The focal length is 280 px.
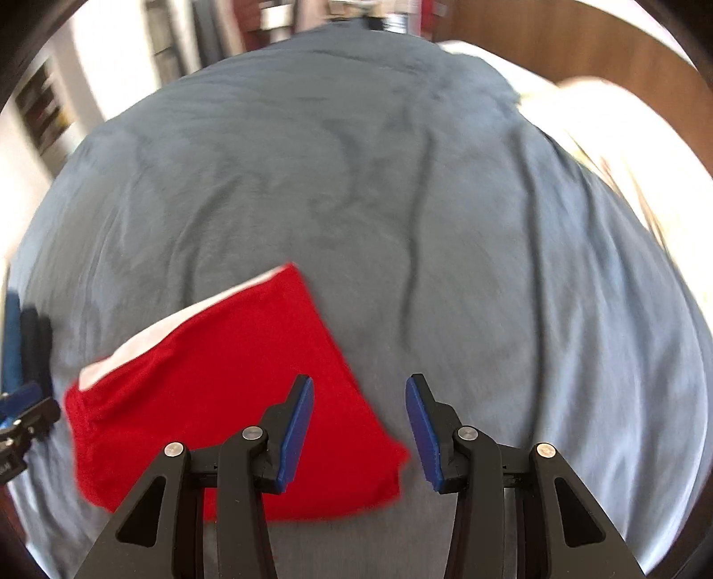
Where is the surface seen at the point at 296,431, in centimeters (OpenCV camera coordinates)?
(-2.1, 4.2, 8.4)

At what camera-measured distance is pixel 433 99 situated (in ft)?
1.207

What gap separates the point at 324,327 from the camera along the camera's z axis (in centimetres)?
20.7

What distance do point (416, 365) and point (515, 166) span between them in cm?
29.9

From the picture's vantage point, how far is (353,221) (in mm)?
264

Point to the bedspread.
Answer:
[400, 199]

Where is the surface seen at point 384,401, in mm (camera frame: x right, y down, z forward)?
(17, 67, 185)

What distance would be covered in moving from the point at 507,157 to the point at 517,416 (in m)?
0.329

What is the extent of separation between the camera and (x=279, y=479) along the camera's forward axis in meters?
0.062

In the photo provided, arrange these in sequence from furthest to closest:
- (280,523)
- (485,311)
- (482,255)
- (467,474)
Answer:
(482,255) > (485,311) > (280,523) > (467,474)

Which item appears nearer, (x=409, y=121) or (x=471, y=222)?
(x=471, y=222)

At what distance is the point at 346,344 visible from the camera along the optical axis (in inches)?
8.14

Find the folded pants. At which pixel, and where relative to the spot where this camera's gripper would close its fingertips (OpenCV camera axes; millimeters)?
(222, 401), offset (-99, 32, 42)

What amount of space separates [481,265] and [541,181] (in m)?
0.176

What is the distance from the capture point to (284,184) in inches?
11.54

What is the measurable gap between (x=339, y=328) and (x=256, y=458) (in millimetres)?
148

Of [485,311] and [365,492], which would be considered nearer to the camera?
[365,492]

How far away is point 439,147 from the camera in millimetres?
295

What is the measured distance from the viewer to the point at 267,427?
8.0cm
